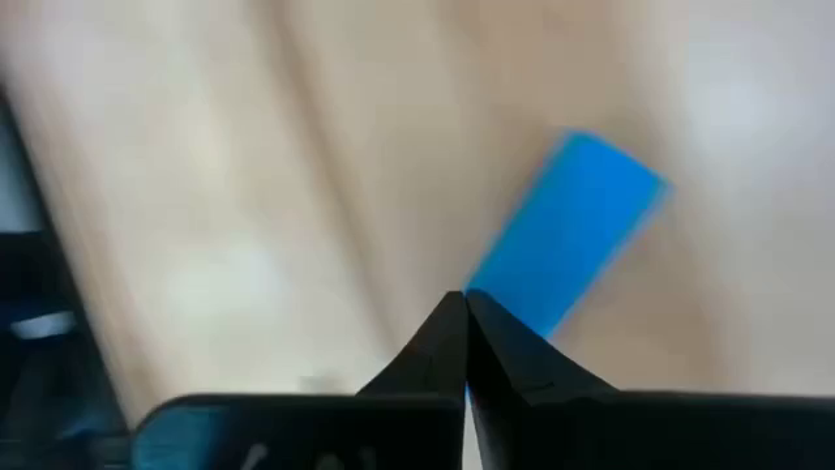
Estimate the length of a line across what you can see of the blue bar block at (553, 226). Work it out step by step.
Physical size: about 2.5 cm
Edges: (521, 205), (607, 261)
Size in the image = sqrt((607 - 521)^2 + (261 - 205)^2) = 103 px
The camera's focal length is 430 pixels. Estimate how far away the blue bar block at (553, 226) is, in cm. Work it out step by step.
Distance = focal length * physical size / size in the image = 430 * 2.5 / 103 = 10.4 cm
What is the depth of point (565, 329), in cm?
11.7
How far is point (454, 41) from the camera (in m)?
0.119
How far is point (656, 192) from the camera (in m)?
0.101
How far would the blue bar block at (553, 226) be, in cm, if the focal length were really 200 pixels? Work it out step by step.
Distance = focal length * physical size / size in the image = 200 * 2.5 / 103 = 4.9 cm
